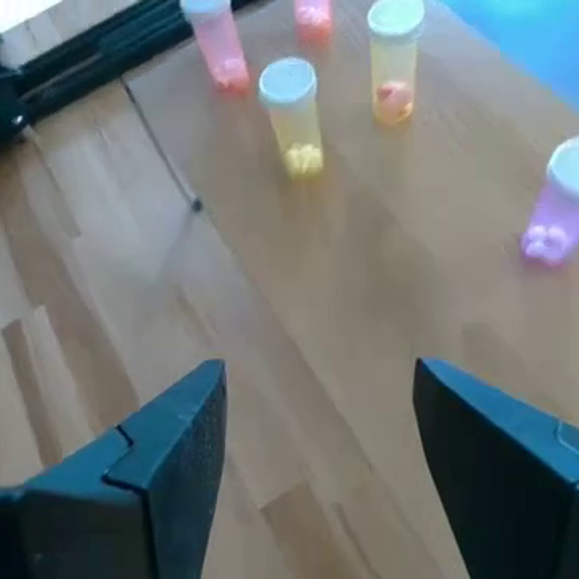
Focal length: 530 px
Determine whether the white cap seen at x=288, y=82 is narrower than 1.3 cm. No.
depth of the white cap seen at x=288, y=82 23.9 cm.
